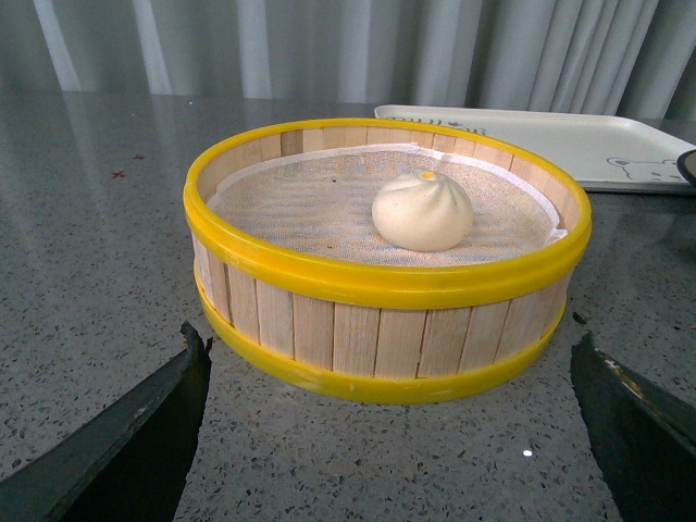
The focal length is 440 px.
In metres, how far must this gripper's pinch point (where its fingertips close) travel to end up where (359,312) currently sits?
0.07

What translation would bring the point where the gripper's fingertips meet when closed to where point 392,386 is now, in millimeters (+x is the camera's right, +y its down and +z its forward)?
(10, 29, 83)

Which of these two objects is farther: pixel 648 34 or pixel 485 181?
pixel 648 34

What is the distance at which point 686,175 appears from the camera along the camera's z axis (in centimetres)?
32.4

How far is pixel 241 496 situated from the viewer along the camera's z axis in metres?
0.15

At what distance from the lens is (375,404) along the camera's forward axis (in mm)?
191

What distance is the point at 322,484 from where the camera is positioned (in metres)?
0.16

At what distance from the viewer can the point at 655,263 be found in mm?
309

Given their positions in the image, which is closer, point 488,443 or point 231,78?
point 488,443

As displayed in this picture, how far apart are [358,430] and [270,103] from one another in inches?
24.26

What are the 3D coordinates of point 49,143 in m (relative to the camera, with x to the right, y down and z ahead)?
(-0.327, -0.136, 0.471)

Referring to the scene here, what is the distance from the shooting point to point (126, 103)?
643mm

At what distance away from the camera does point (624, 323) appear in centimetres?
24.9

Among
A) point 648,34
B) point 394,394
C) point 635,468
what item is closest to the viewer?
point 635,468

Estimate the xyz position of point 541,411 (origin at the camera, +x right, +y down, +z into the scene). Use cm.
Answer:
(8.6, 6.4, 19.2)

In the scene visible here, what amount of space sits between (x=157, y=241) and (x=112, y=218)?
5.6 centimetres

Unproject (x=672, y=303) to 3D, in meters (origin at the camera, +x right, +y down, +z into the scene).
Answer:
(0.203, 0.023, 0.268)

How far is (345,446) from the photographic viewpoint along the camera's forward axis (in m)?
0.17

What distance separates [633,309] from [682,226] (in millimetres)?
164

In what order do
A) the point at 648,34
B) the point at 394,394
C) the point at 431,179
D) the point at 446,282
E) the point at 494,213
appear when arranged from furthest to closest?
the point at 648,34 → the point at 494,213 → the point at 431,179 → the point at 394,394 → the point at 446,282

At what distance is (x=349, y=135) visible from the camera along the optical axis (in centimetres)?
34.2

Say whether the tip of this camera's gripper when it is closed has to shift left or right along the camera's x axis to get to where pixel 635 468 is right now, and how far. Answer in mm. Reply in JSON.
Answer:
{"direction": "right", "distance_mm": 45}

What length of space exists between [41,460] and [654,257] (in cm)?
37.5

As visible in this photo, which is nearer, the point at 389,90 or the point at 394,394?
the point at 394,394

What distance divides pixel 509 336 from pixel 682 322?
0.14 metres

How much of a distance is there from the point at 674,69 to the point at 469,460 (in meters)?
0.79

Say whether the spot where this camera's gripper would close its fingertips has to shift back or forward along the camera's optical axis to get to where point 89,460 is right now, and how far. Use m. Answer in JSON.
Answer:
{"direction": "back", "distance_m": 0.038}
